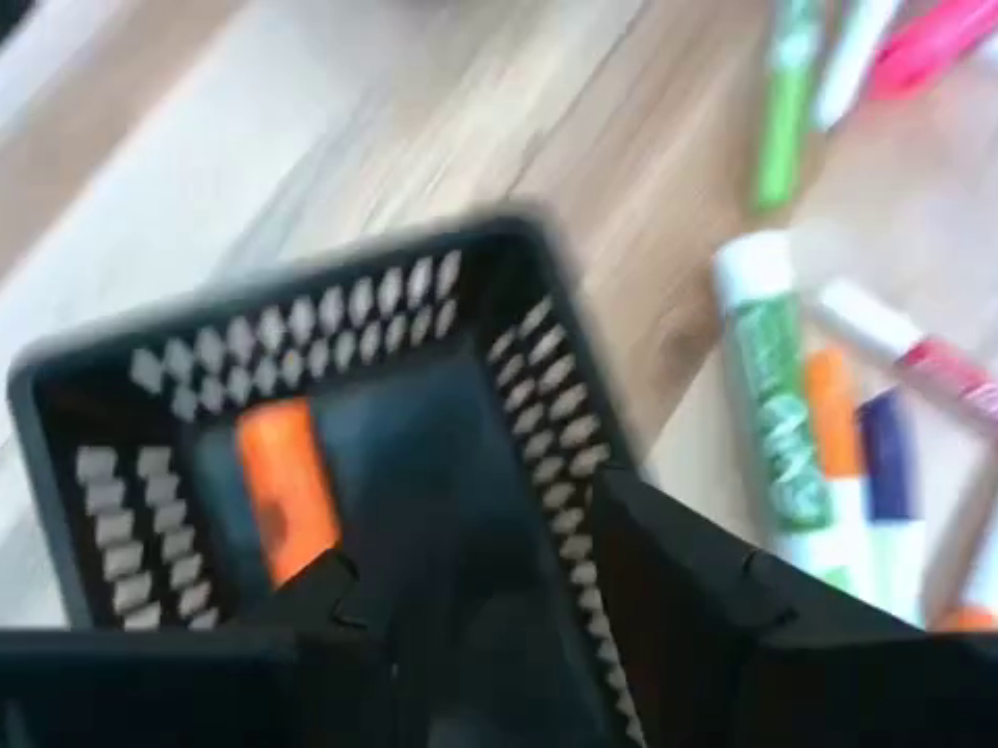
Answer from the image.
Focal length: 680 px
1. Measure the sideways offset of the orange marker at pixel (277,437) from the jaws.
5.6 cm left, more or less.
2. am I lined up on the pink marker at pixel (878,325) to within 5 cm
Nope
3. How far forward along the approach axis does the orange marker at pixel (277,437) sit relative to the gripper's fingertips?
Something like 5.4 cm.
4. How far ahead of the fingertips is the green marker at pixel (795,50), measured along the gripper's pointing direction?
Around 13.4 cm forward.
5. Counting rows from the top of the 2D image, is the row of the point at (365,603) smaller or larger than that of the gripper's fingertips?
The row number is larger for the point at (365,603).
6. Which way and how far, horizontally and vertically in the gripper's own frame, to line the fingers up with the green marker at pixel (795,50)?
Move 9.2 cm right and 8.1 cm up.
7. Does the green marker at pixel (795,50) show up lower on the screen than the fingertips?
Nope.
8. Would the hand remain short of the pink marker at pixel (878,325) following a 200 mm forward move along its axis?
Nope
